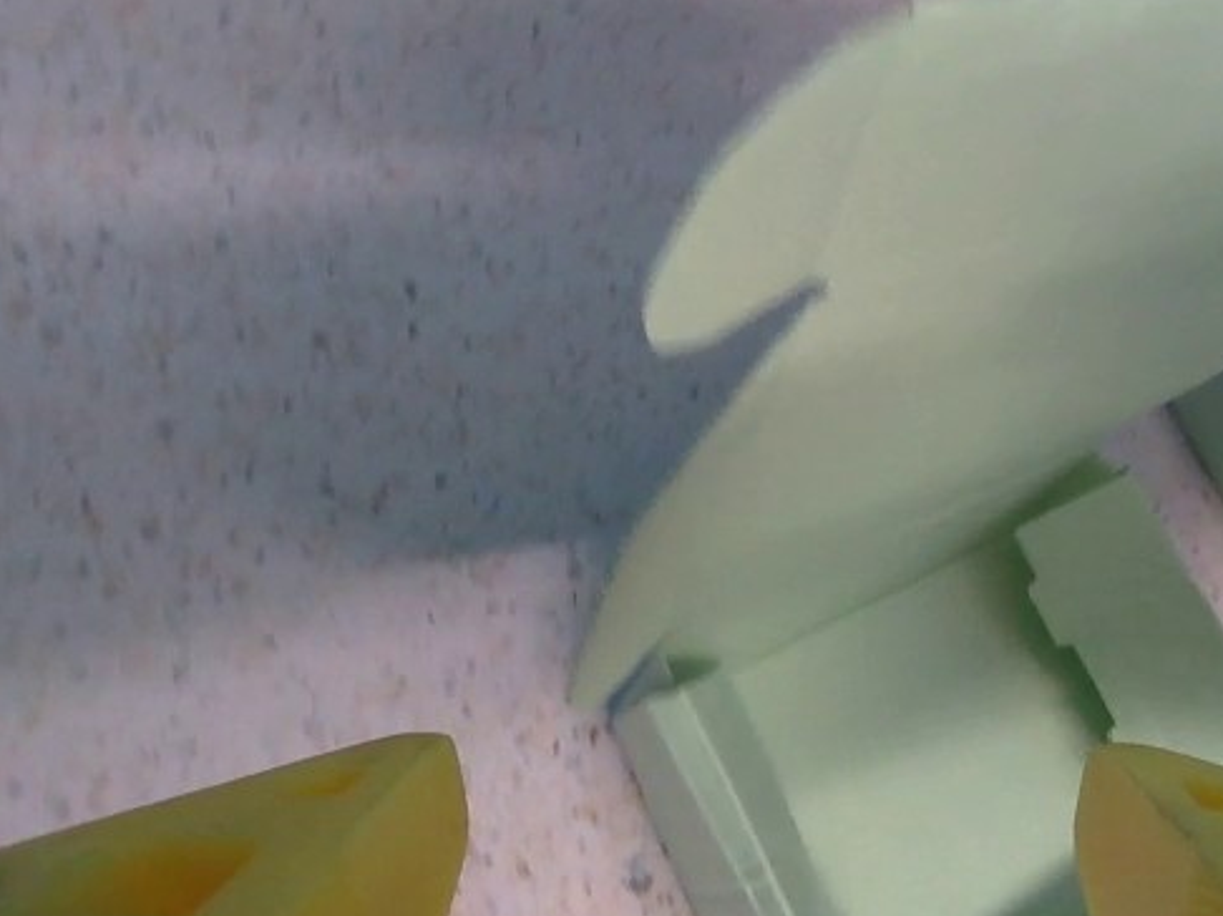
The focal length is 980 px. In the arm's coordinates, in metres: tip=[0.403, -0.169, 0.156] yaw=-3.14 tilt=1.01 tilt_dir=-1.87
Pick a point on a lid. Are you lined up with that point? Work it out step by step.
Lid: pixel (1058, 308)
Spot straight below the gripper: (486, 860)
Offset right in the picture ≈ 0.065 m
Offset up in the picture ≈ 0.087 m
Picture right, in the arm's axes = (cos(yaw), sin(yaw)) = (cos(-3.14), sin(-3.14)) = (-1.000, -0.002)
Picture up, in the arm's axes = (-sin(yaw), cos(yaw)) = (0.002, -1.000)
Move = offset right × picture right + offset up × picture up = 0.065 × (-1.000, -0.002) + 0.087 × (0.002, -1.000) = (-0.065, -0.087) m
Target = tip + move = (0.403, -0.169) + (-0.065, -0.087) = (0.338, -0.256) m
Distance to move = √((-0.065)² + (-0.087)²) = 0.109 m
Lined up (within 0.02 m)? 0.109 ≥ 0.02, so no
